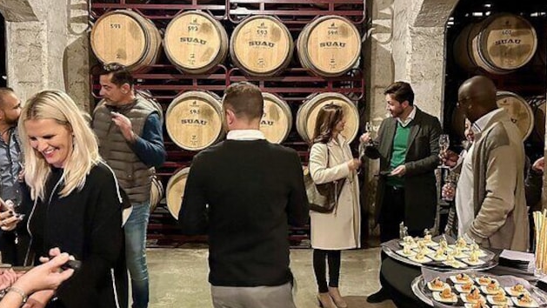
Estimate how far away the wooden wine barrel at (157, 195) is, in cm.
541.8
